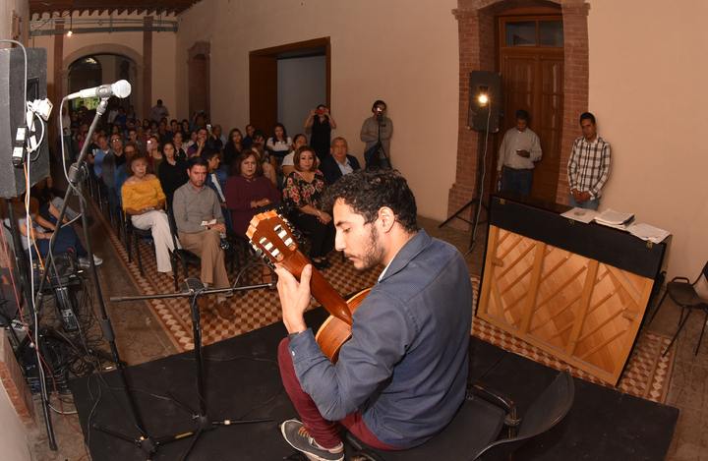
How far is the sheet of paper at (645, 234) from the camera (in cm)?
289.6
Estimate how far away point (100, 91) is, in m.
1.618
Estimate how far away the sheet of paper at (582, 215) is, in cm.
324.0
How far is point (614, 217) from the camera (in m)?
3.107
